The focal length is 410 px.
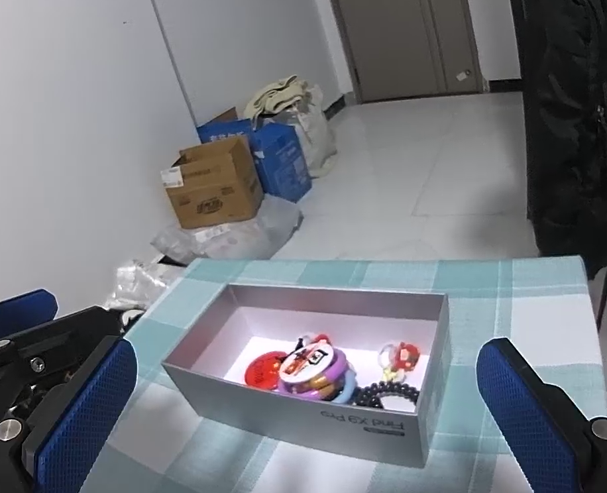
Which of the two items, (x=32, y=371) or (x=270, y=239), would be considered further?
(x=270, y=239)

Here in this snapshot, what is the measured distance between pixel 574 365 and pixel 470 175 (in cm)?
129.3

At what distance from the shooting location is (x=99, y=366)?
0.087m

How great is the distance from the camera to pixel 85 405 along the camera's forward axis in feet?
0.250

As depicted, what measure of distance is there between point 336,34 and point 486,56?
96.3cm

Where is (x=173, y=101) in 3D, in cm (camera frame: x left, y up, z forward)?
(46.5, 51.2, 134.3)

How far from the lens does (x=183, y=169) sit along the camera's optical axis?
1.206 meters

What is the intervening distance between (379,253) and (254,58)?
3.789 ft

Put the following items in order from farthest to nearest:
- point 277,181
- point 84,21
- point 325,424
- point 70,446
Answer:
1. point 277,181
2. point 84,21
3. point 325,424
4. point 70,446

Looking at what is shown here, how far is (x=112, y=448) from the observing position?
28.3cm

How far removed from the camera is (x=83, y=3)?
0.953 metres

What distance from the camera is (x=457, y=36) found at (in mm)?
2063

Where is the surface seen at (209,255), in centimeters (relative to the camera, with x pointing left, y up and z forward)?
(27.4, -2.8, 116.7)

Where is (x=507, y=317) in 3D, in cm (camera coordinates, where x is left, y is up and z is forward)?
(-16.3, -5.9, 29.6)

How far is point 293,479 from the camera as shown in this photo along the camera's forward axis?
0.235 m

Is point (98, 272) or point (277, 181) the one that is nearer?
point (98, 272)

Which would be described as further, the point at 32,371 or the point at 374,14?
the point at 374,14

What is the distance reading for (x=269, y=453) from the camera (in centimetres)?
25.7

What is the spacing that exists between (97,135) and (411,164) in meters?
1.194

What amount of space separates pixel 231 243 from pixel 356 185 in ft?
1.990

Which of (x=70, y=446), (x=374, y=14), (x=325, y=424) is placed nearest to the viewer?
(x=70, y=446)

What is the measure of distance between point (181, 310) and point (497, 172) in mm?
1301

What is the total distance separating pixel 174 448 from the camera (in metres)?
0.275
